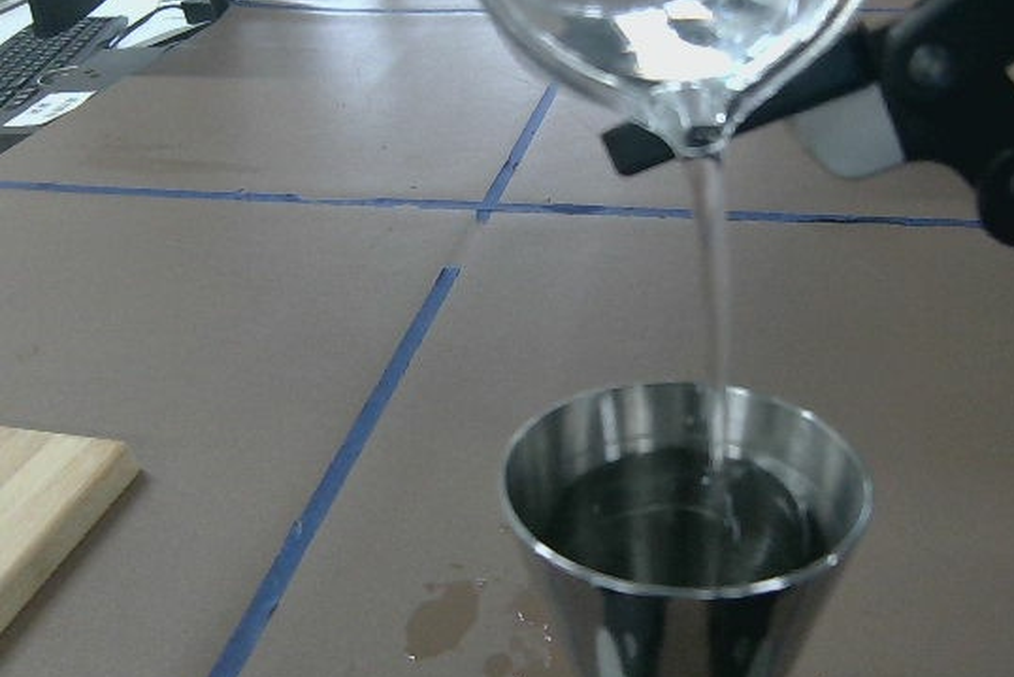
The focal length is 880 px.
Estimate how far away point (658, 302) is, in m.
0.465
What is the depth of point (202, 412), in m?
0.410
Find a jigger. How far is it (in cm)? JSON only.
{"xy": [622, 478], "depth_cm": 13.5}
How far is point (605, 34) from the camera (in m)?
0.115
